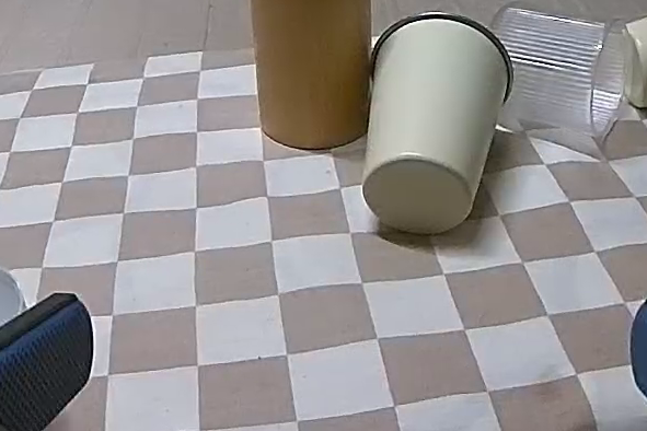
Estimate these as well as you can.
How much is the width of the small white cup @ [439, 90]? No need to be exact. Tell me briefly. About 6 cm.
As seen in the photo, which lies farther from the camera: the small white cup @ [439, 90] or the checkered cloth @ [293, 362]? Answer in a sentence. That would be the small white cup.
